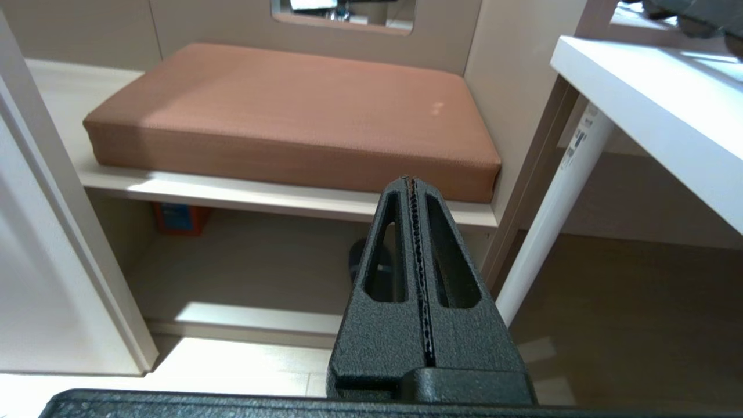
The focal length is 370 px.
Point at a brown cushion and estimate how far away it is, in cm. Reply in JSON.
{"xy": [248, 114], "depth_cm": 62.0}
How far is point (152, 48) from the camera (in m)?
0.898
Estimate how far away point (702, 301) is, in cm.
108.7
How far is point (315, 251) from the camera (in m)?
0.978
